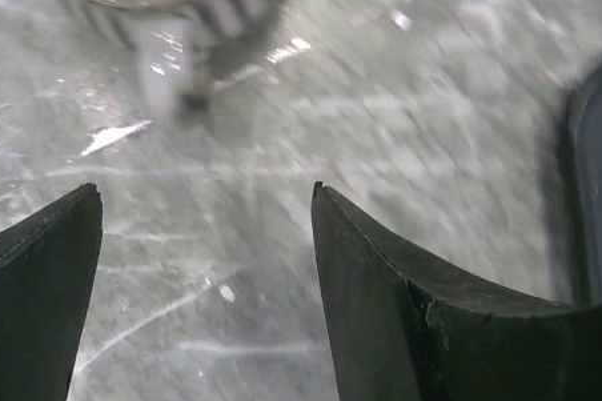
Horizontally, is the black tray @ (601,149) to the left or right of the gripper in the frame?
right
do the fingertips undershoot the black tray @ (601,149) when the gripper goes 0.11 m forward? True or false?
false
